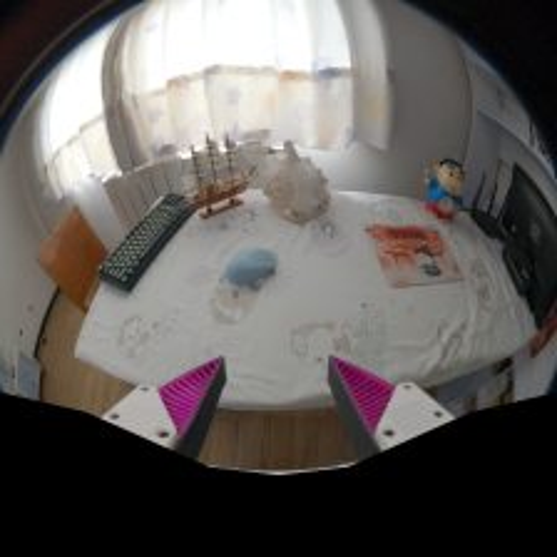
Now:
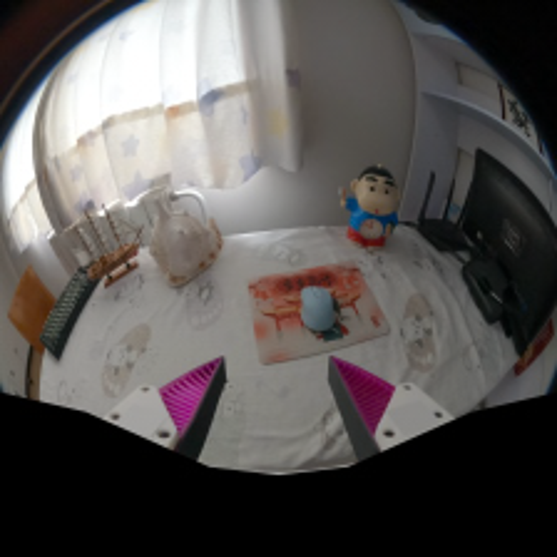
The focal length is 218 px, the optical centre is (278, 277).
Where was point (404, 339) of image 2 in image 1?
[473, 286]
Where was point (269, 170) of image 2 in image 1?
[359, 144]
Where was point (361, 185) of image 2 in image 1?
[443, 170]
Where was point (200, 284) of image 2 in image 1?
[321, 222]
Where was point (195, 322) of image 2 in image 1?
[325, 250]
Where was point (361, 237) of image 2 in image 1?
[438, 210]
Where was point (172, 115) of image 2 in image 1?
[287, 78]
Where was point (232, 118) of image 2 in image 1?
[345, 94]
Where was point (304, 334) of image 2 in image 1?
[415, 269]
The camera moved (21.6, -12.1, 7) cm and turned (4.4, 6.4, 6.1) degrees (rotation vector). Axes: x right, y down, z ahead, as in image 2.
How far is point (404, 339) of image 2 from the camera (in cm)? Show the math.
Same point in image 1: (473, 286)
Lens distortion: too large to triangulate
Estimated depth ≈ 37.2 cm
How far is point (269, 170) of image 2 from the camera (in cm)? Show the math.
Same point in image 1: (359, 144)
Lens distortion: too large to triangulate
Estimated depth ≈ 69.8 cm
